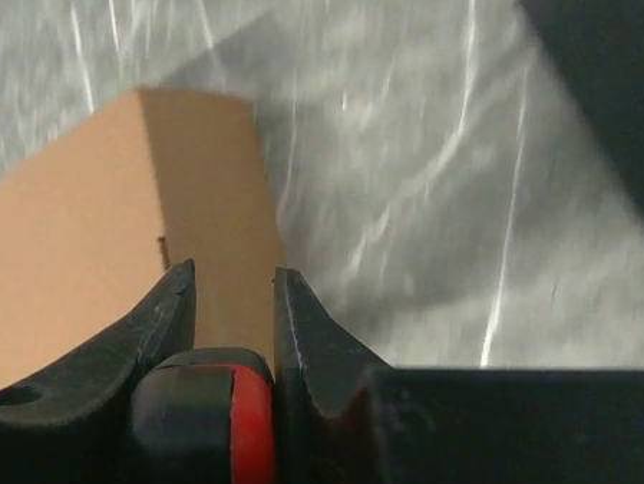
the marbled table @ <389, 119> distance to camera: 239 mm
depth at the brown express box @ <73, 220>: 263 mm
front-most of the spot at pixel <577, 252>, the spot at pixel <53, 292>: the spot at pixel <577, 252>
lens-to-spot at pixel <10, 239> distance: 297 mm
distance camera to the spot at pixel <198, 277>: 236 mm
